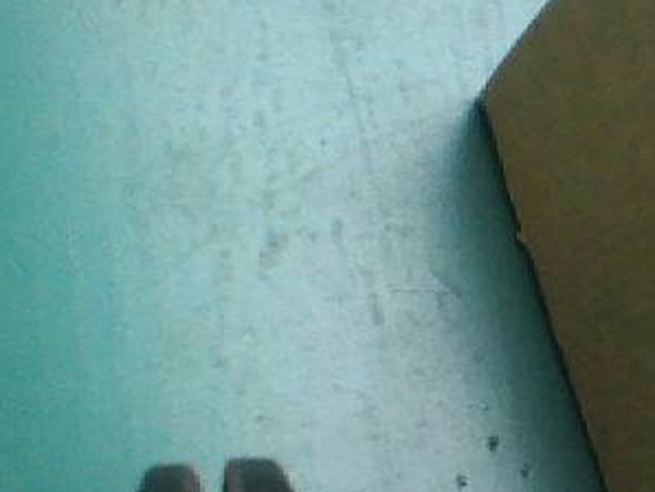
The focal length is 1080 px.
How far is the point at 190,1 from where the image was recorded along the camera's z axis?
31.0 cm

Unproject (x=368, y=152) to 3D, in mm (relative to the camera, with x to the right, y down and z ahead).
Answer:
(11, -26, 304)

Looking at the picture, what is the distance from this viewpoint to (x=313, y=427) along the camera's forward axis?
280 mm

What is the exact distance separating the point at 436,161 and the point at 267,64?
5.5 centimetres

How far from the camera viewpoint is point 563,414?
29.0cm

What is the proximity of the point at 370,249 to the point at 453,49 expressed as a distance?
0.213 ft

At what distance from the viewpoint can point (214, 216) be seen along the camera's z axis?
293 mm

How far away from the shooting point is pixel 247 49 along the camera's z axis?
0.31 metres

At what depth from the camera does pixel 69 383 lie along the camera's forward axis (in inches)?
10.78

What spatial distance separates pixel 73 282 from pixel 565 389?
13.2 centimetres

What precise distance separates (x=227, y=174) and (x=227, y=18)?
48 millimetres

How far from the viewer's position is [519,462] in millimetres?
285

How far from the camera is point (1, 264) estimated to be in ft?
0.92

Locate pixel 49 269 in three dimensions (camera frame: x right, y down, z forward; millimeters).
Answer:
(-73, 6, 282)

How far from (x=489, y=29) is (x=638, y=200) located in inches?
3.75

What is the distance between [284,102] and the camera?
30.5cm

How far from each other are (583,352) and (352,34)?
109 mm

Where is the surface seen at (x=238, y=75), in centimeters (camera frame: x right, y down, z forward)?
(-2.5, -4.8, 30.6)
